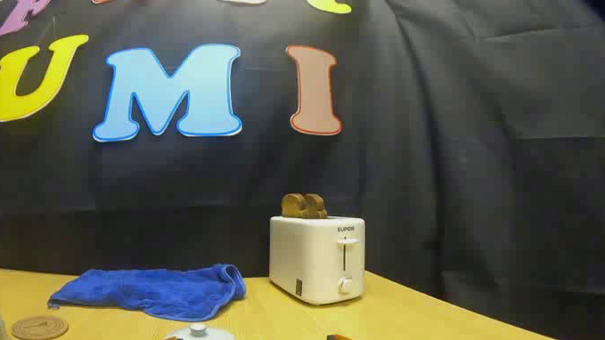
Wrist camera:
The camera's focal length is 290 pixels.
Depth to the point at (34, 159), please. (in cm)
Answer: Approximately 48.5 cm.
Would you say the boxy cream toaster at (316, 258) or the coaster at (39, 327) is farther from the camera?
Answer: That's the boxy cream toaster.
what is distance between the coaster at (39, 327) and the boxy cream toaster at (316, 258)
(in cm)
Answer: Estimated: 46.2 cm.
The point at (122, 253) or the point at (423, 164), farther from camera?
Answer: The point at (423, 164) is more distant.
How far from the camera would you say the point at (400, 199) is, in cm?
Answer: Its depth is about 75.8 cm.
